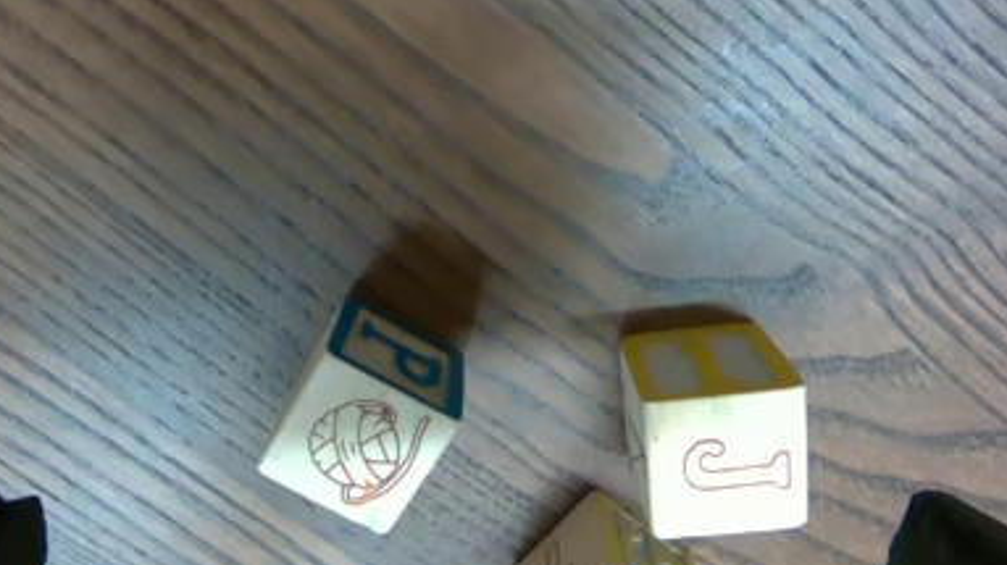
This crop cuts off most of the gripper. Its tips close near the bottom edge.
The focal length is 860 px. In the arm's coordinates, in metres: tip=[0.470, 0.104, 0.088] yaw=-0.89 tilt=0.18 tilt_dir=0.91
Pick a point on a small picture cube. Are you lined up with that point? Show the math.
Small picture cube: at (361, 437)
Where the gripper would land: (445, 274)
Error right in the image: about -0.015 m
Error up in the image: about -0.023 m
Image right, in the arm's axes = (cos(yaw), sin(yaw)) = (cos(-0.89), sin(-0.89)) = (0.629, -0.777)
Image up, in the arm's axes = (-sin(yaw), cos(yaw)) = (0.777, 0.629)
Move = error right * image right + error up * image up = -0.015 * (0.629, -0.777) + (-0.023) * (0.777, 0.629) = (-0.027, -0.003) m
Goal = tip + move = (0.470, 0.104) + (-0.027, -0.003) = (0.443, 0.101) m
Distance to move = sqrt((-0.027)^2 + (-0.003)^2) = 0.027 m
Lined up (within 0.02 m)? 0.027 >= 0.02, so no
